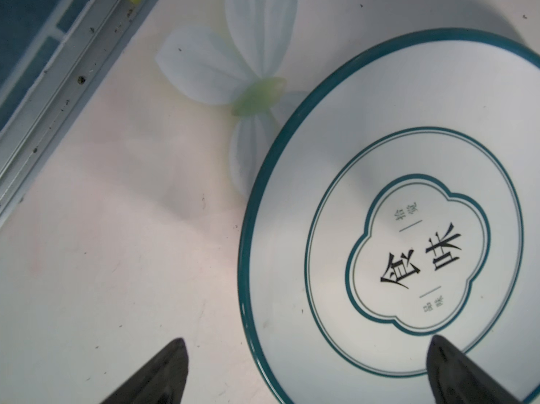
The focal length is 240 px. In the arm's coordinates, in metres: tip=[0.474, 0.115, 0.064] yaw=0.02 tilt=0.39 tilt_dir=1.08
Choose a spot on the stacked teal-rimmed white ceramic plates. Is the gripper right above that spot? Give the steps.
Stacked teal-rimmed white ceramic plates: pixel (438, 149)
Where the gripper would land: (293, 313)
Gap right in the image ≈ 0.077 m
Gap up in the image ≈ 0.073 m
Image right, in the arm's axes = (cos(yaw), sin(yaw)) = (cos(0.02), sin(0.02)) = (1.000, 0.020)
Image up, in the arm's axes = (-sin(yaw), cos(yaw)) = (-0.020, 1.000)
Move = gap right × image right + gap up × image up = 0.077 × (1.000, 0.020) + 0.073 × (-0.020, 1.000) = (0.076, 0.075) m
New position = tip + move = (0.474, 0.115) + (0.076, 0.075) = (0.550, 0.190) m
Length of the move = √(0.076² + 0.075²) = 0.107 m
Lined up (within 0.02 m)? 0.107 ≥ 0.02, so no
